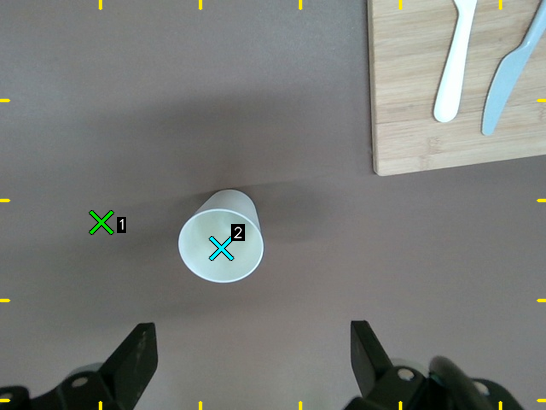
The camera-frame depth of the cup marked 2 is 35 centimeters.
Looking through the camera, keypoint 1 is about 37 centimeters away.
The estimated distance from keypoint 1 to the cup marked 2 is 15 centimeters.
